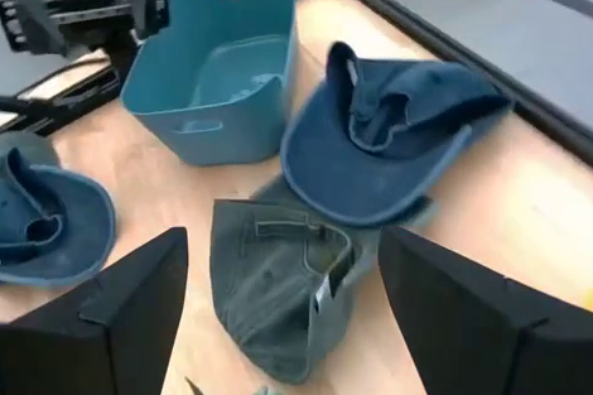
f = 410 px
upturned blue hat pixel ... (379, 126)
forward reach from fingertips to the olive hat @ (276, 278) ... 231 millimetres
